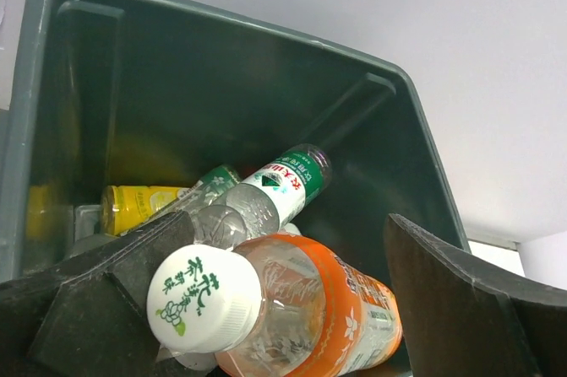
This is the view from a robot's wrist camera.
Suppose a camera move to centre the dark green bin located at <167, 88> is too large. Which side of centre will the dark green bin located at <167, 88> end up on, left or right?
A: right
B: left
A

Facing the same way as the lens, would the dark green bin located at <167, 88> be off to your left or right?
A: left
B: right
A

